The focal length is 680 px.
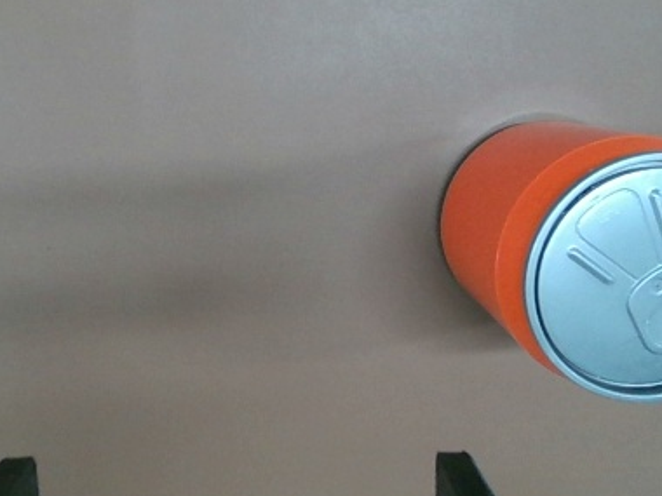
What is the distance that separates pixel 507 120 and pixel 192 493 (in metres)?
0.47

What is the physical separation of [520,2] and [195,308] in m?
0.40

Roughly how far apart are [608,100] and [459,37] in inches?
5.77

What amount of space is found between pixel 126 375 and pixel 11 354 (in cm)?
11.2

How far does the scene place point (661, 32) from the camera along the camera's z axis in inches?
23.50

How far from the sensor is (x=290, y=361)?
2.133 feet

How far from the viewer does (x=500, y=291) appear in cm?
47.0

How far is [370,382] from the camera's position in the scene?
2.169 ft

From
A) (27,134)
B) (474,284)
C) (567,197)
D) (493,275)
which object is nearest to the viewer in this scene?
(567,197)

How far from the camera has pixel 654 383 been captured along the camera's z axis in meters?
0.46

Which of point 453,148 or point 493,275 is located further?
point 453,148

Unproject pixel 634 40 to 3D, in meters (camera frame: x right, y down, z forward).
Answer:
(0.265, -0.181, 0.598)

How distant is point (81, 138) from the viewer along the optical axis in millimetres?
583

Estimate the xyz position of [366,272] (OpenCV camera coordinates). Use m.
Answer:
(0.032, 0.022, 0.633)

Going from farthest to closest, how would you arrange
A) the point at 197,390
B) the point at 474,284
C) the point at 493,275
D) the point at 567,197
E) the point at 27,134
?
the point at 197,390 > the point at 27,134 > the point at 474,284 > the point at 493,275 > the point at 567,197

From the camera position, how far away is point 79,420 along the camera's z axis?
65.0 cm

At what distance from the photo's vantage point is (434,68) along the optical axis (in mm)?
591

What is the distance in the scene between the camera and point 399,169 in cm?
61.1

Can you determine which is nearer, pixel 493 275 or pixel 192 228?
pixel 493 275

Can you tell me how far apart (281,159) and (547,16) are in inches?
10.31

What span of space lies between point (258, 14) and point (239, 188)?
0.15 m

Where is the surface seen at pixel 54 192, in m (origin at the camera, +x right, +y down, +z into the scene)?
(-0.250, -0.050, 0.593)

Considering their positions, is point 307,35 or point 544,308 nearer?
point 544,308
